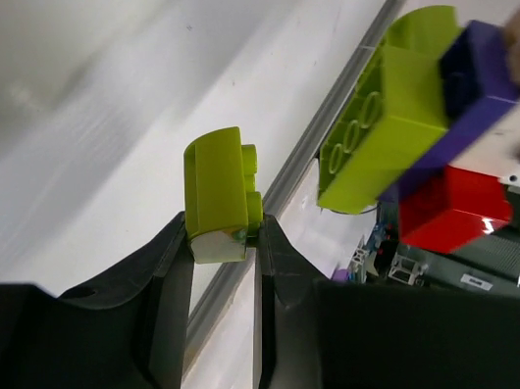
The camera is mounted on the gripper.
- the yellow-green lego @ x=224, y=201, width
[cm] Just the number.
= 2.3
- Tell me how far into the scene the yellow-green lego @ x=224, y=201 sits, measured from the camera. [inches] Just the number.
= 4.4
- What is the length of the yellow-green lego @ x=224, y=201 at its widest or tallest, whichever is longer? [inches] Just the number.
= 1.7
